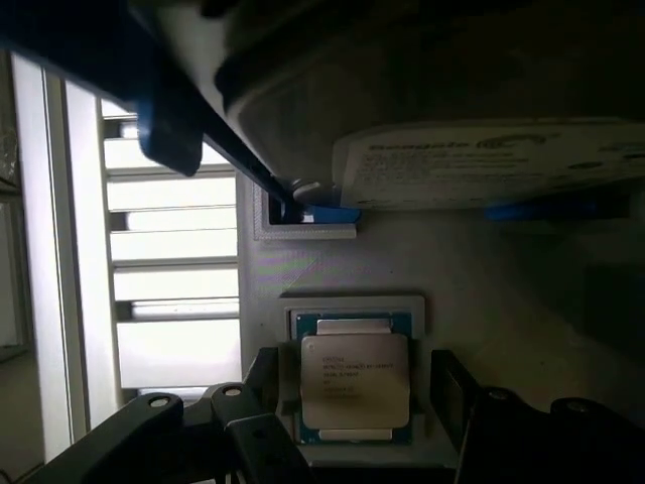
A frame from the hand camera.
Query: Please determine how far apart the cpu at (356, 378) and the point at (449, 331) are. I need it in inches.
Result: About 1.7 inches.
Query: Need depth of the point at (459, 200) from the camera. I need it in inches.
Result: About 4.8 inches.
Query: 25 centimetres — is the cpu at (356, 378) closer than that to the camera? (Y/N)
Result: Y.
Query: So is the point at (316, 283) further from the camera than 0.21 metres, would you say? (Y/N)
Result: N.
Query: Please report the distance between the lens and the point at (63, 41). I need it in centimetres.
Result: About 2.7 centimetres.
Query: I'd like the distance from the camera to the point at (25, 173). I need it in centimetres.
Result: About 17.0 centimetres.
